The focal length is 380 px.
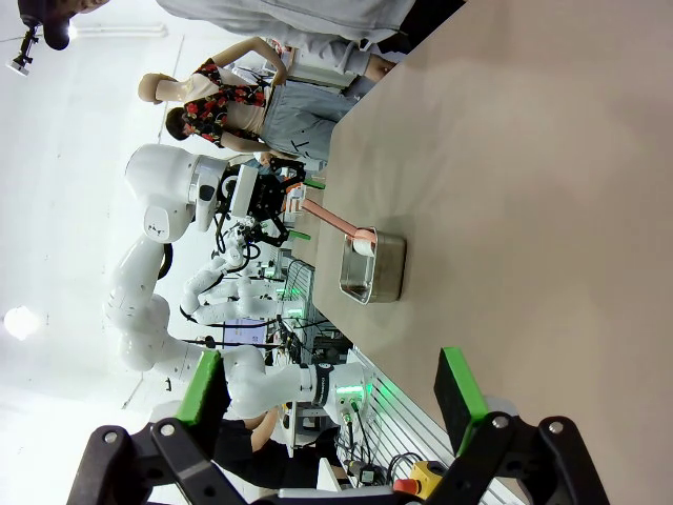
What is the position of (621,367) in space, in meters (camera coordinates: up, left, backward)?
(-0.081, -0.212, -0.220)

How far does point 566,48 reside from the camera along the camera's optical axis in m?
0.285

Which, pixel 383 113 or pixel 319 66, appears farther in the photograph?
pixel 319 66

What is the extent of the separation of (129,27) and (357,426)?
5770mm

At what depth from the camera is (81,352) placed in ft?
14.499

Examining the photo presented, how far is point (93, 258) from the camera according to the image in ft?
14.479

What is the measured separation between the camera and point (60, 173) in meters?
4.154

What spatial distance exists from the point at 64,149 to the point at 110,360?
2.999m

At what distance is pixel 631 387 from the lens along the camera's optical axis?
8.19 inches

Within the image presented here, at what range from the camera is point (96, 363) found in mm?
4505

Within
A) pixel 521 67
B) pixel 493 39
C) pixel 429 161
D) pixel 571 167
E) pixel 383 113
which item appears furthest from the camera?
pixel 383 113

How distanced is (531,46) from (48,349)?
6004 millimetres

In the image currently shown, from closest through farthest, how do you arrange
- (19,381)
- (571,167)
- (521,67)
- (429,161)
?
(571,167)
(521,67)
(429,161)
(19,381)

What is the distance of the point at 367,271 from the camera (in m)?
0.739

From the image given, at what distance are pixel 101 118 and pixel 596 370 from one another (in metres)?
5.647

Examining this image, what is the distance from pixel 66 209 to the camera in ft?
13.885

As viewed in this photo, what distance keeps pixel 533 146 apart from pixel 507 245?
0.351 feet

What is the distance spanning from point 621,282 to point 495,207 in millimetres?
185

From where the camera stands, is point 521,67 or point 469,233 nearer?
point 521,67

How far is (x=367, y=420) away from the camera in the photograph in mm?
1033

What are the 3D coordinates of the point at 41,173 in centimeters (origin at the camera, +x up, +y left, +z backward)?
(118.6, 408.4, -404.5)

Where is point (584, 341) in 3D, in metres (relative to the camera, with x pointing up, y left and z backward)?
(-0.068, -0.202, -0.263)

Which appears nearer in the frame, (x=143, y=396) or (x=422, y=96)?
(x=422, y=96)
